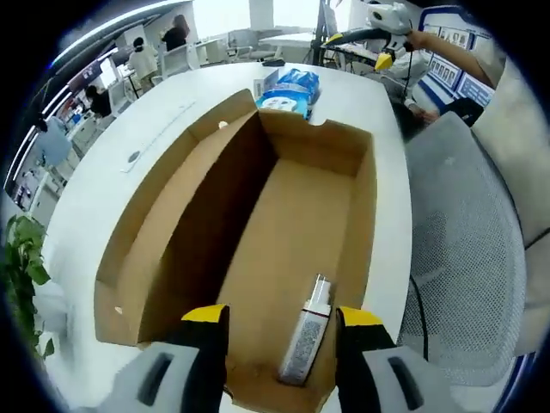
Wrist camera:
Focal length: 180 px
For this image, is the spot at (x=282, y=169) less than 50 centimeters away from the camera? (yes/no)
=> yes
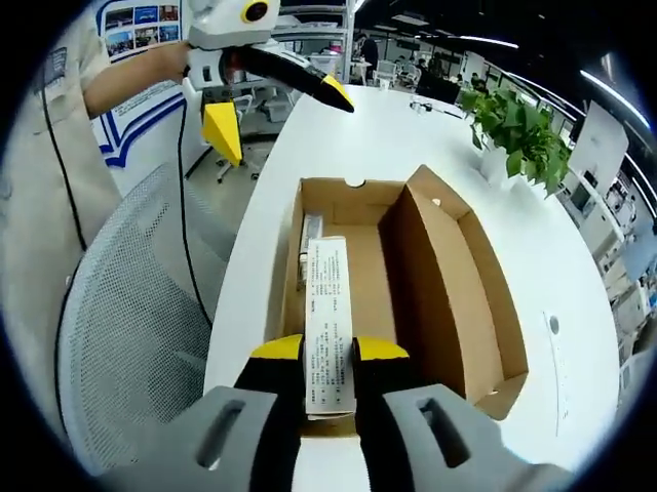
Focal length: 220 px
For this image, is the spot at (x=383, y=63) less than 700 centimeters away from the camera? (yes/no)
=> yes
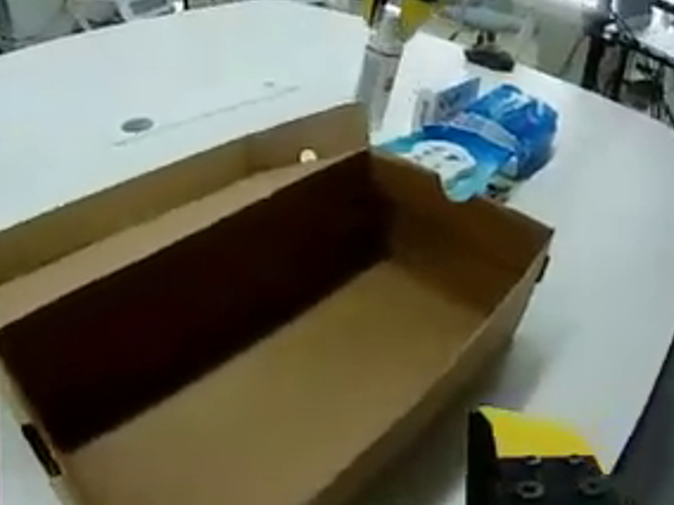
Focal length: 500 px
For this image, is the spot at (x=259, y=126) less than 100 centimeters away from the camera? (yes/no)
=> yes
